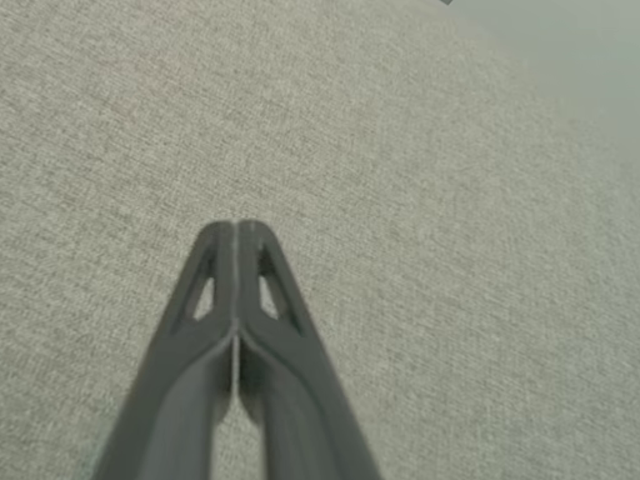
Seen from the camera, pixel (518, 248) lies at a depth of 0.26m.
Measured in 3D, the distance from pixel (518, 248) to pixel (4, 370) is 0.20m.
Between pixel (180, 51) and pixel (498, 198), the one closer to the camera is pixel (180, 51).
